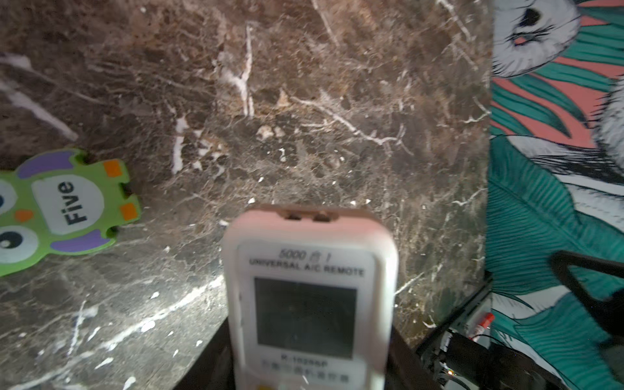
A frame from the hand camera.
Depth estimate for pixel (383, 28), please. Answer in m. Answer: The depth is 0.290 meters.
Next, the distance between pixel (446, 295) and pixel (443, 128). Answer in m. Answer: 0.315 meters or so.
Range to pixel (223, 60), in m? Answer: Approximately 0.177 meters.
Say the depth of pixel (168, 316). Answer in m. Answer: It's roughly 0.165 meters from the lens.
